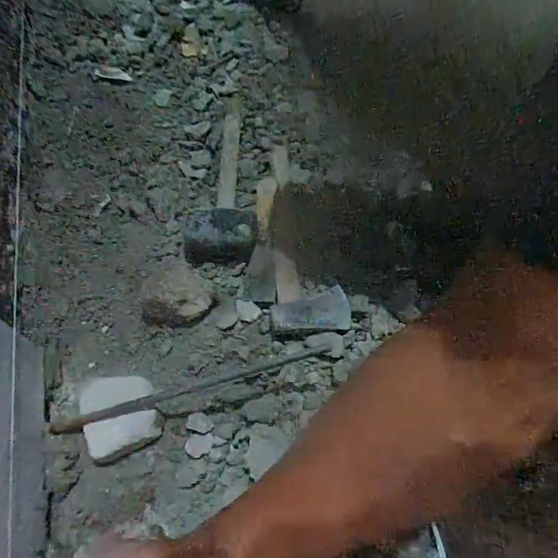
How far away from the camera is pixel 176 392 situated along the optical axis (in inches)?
19.01

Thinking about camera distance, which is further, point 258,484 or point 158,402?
point 158,402

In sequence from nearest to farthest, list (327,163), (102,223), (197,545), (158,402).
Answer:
1. (197,545)
2. (158,402)
3. (102,223)
4. (327,163)

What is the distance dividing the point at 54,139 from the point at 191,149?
9.01 inches

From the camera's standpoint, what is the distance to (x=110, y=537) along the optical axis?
39.9cm

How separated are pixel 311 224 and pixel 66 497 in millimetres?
425

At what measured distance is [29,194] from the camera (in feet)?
1.988

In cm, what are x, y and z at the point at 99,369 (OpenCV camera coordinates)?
(-22.0, 11.1, 50.2)

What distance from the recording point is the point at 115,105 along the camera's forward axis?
2.439 feet

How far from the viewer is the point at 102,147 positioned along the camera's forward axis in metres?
0.689

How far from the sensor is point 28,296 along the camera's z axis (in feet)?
1.737

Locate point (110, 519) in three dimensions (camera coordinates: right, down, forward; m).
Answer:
(-0.169, 0.242, 0.409)

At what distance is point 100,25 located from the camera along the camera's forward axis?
812mm

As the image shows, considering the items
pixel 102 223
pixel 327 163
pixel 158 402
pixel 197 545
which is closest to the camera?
pixel 197 545

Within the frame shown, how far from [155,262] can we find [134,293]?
0.163 ft

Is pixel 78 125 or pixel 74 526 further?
pixel 78 125

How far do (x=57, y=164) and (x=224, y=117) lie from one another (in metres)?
0.282

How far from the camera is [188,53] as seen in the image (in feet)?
2.612

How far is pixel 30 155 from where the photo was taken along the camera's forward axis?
0.645 meters

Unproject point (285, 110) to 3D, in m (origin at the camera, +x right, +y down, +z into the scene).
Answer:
(0.013, -0.315, 0.762)

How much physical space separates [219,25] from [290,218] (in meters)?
0.515

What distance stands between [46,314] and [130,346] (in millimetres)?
118

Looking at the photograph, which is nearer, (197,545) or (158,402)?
(197,545)
